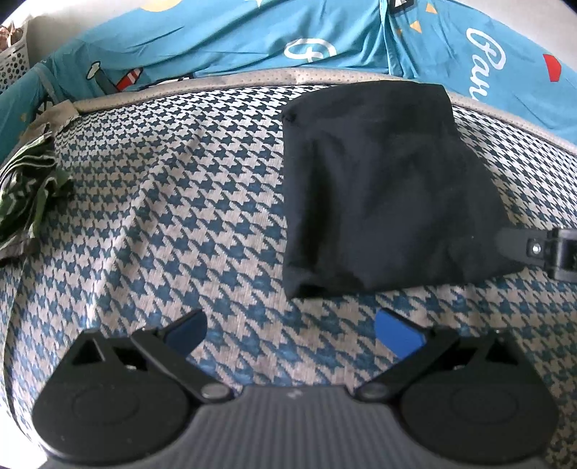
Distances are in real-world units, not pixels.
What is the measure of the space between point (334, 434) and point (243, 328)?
0.428ft

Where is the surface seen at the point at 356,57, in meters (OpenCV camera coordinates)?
(0.091, -0.280, 0.313)

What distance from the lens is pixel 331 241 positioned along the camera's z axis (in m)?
0.189

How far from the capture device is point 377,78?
31.7 cm

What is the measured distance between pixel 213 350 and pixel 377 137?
0.676 feet

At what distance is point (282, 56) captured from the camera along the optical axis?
32.9 cm

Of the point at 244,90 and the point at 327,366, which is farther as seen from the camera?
the point at 244,90

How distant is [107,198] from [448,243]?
32.6 cm

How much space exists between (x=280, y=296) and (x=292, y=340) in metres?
0.032

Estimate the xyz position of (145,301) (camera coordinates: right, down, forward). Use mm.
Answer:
(-111, 40, 177)

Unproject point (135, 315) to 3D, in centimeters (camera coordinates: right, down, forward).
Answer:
(-11.8, 5.0, 17.0)

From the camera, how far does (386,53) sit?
0.987 ft

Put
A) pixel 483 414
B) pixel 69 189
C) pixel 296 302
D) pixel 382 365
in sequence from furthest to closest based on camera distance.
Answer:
pixel 69 189
pixel 296 302
pixel 382 365
pixel 483 414

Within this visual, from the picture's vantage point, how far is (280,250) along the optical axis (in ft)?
0.652

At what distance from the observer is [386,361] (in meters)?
0.152

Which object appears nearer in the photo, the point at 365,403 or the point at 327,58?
the point at 365,403

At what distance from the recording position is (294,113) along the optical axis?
242mm

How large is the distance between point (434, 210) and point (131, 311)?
0.779ft

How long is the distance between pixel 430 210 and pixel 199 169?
8.43 inches

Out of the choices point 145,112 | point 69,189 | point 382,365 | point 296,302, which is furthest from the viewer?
point 145,112

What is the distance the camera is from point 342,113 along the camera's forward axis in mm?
225

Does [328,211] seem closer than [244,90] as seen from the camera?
Yes

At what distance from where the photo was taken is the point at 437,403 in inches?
1.92
